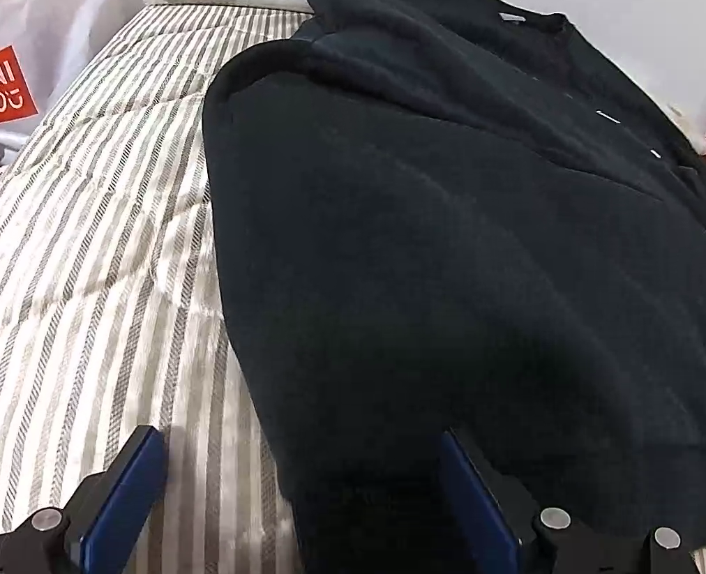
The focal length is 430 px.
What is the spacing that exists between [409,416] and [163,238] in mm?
122

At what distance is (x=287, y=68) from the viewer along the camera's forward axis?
0.778 ft

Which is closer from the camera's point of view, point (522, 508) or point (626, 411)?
point (522, 508)

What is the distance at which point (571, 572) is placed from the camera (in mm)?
57

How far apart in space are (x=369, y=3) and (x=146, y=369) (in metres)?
0.32

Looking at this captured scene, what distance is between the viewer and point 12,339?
0.12 m

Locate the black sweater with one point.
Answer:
[483,254]

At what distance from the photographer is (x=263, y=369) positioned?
0.13 meters

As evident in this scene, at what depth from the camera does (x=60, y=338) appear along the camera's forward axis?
0.13 metres

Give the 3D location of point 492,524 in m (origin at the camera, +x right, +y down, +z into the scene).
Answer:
(0.031, 0.049, 0.078)

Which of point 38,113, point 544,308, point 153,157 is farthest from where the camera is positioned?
point 38,113

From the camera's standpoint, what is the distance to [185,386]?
0.13m

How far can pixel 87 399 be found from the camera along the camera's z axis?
119mm

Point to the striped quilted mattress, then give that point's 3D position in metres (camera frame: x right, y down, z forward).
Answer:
[86, 282], at (-0.105, -0.003, 0.147)

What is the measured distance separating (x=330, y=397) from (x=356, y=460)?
0.069 ft

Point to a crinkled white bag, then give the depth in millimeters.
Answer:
(30, 24), 275 millimeters

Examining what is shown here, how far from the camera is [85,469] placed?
4.12 inches

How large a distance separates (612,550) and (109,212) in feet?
0.71

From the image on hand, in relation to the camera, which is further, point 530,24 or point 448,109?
point 530,24

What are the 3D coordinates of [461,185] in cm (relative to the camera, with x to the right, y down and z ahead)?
(5.3, -4.9, 20.1)
